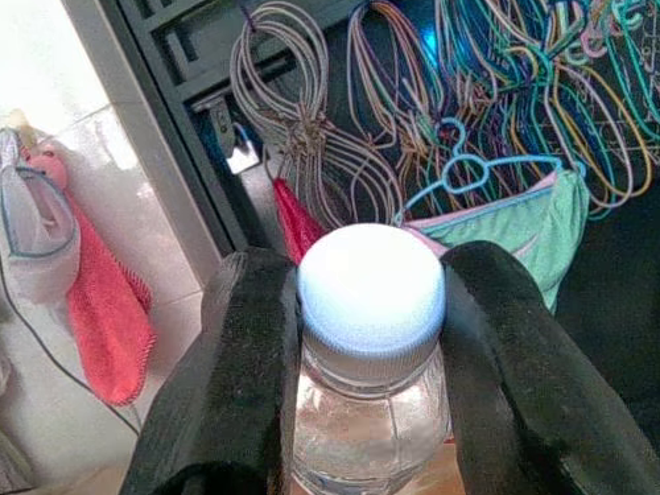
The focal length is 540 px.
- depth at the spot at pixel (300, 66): 31.4 in
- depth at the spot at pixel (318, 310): 3.6 in
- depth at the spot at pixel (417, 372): 3.9 in
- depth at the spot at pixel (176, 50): 33.0 in
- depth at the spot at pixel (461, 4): 27.1 in
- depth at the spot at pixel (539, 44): 26.0 in
